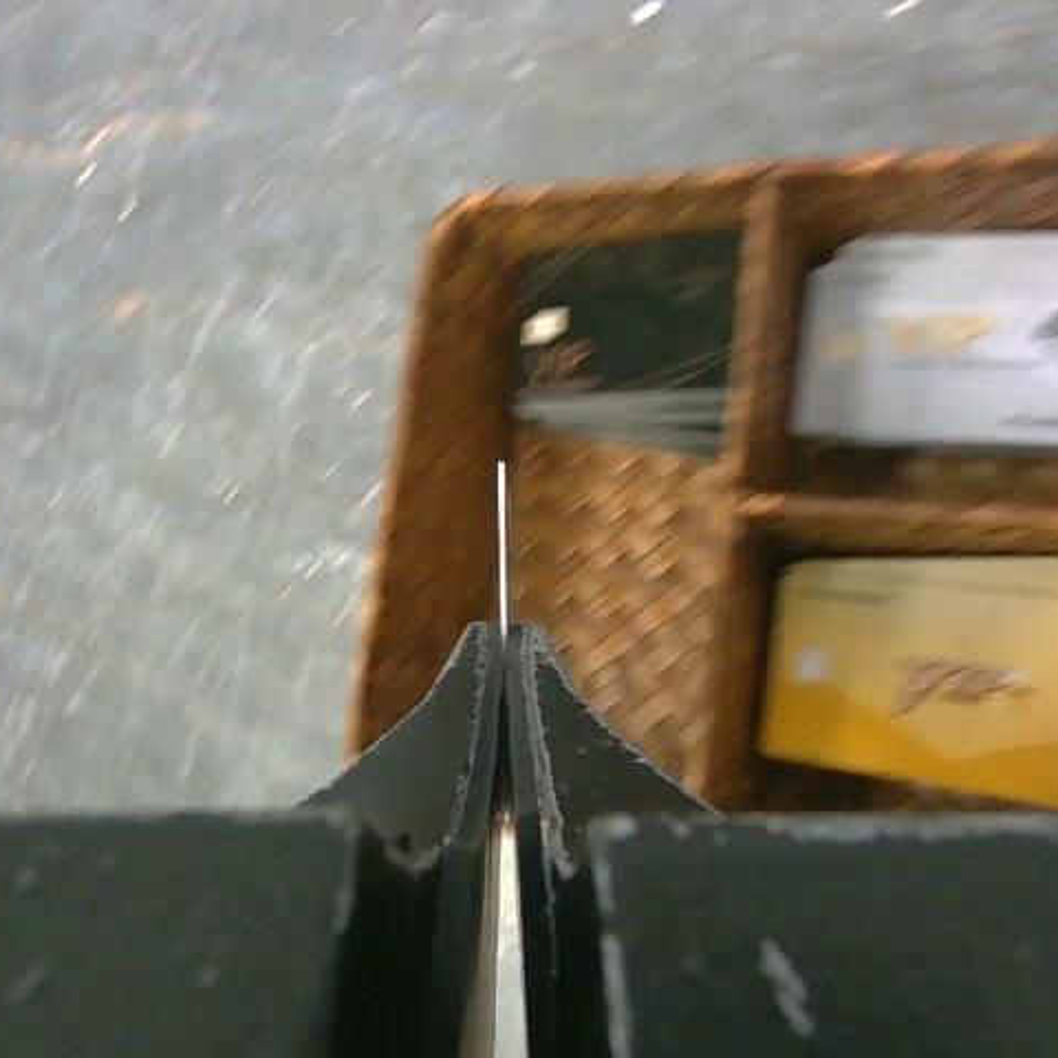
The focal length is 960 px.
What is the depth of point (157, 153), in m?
0.50
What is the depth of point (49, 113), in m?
0.55
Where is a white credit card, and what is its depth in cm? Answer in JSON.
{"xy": [990, 340], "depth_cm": 26.7}
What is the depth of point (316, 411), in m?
0.42
